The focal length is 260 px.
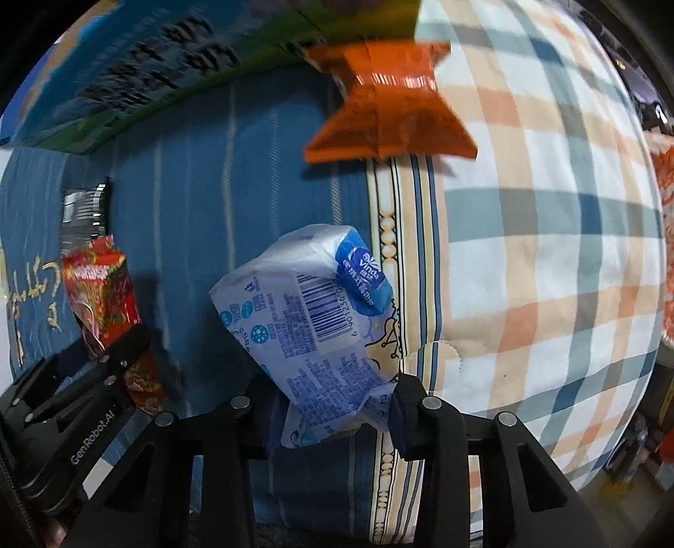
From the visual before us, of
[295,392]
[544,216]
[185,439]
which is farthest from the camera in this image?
[544,216]

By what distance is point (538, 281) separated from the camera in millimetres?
136

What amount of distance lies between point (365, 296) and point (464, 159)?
11.3 centimetres

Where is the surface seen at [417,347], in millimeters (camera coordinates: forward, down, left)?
(149, 38, -51)

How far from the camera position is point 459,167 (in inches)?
5.24

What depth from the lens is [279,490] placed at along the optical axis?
0.178m

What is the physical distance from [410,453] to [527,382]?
14.6 centimetres

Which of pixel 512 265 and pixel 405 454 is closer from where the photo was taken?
pixel 405 454

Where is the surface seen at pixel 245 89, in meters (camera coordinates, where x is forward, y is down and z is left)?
(0.141, -0.142, 0.064)

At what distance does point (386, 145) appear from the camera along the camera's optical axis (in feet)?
0.394

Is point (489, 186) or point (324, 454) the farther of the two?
point (324, 454)

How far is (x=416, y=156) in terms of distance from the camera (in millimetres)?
133

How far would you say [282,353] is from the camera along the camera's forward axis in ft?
0.294

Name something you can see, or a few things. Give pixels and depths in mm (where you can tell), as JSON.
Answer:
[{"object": "orange packet", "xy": [388, 106]}, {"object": "plaid sheet", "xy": [548, 236], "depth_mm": 129}, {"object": "red packet", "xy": [101, 291]}]

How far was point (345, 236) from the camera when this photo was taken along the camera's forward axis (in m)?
0.092

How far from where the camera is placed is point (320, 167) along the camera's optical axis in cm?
14.5

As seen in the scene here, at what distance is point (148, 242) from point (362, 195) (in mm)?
164

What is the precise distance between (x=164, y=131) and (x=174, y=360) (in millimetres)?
187
